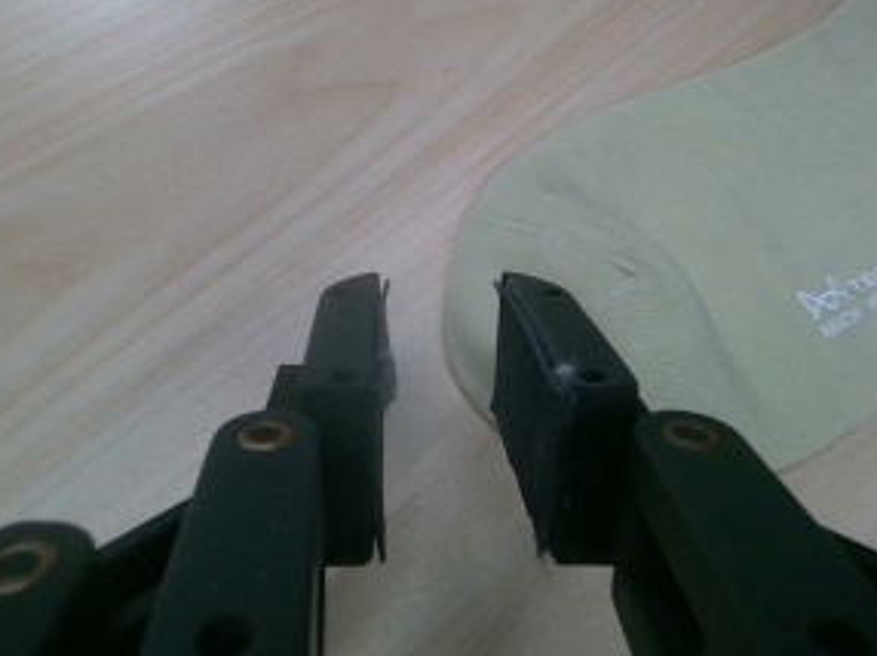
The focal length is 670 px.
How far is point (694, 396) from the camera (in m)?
0.12
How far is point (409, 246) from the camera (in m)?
0.14
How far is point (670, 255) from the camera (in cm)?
13.8
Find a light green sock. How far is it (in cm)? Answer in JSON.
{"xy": [771, 219], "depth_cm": 14.4}
